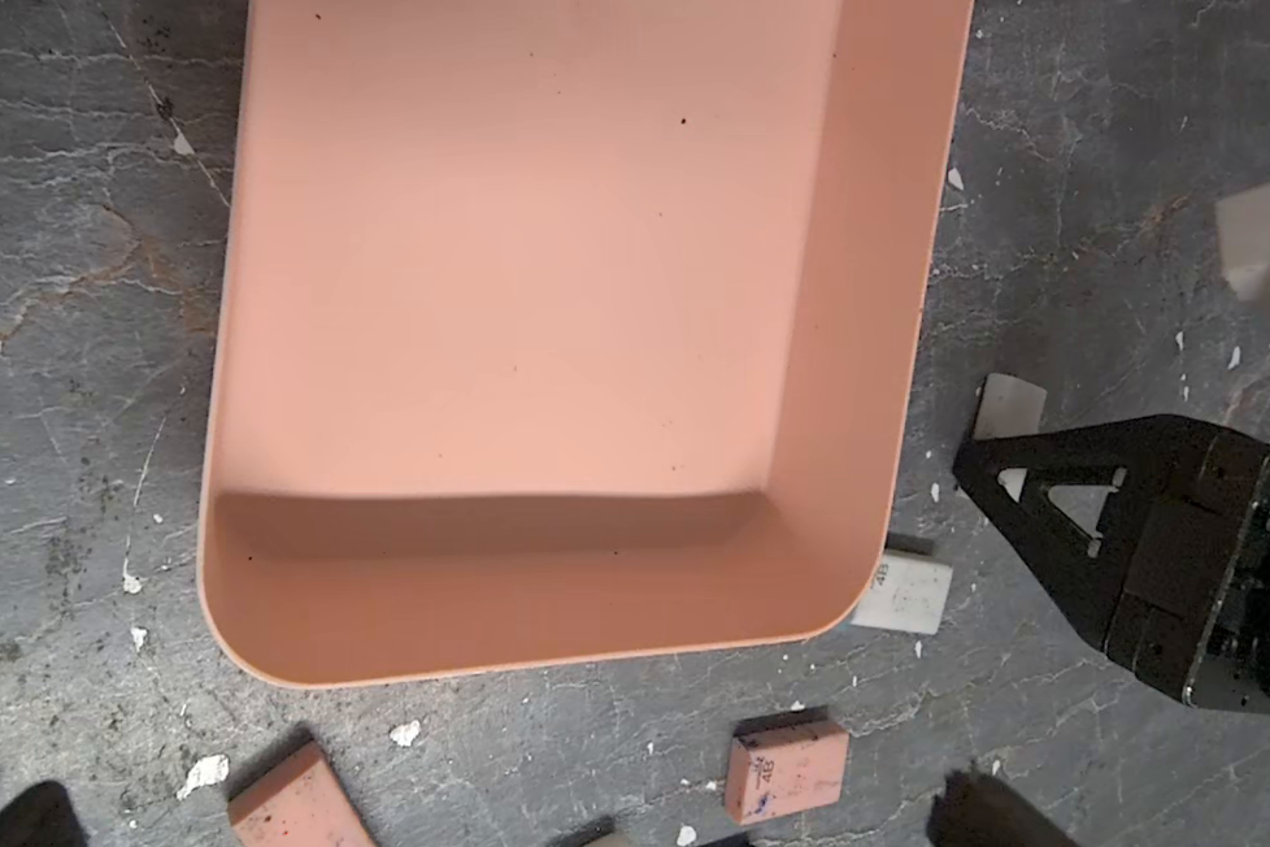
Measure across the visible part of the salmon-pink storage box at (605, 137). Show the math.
True span ≈ 17.6 cm
Endpoints: (243, 105), (942, 168)
Apparent span = sqrt((942 - 243)^2 + (168 - 105)^2) = 702 px
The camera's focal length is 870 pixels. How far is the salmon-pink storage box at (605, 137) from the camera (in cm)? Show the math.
Distance = focal length * true span / apparent span = 870 * 17.6 / 702 = 21.8 cm
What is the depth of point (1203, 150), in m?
0.358
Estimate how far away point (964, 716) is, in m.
0.338
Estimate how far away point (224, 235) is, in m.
0.196
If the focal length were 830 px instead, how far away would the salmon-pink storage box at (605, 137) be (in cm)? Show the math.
Distance = focal length * true span / apparent span = 830 * 17.6 / 702 = 20.8 cm
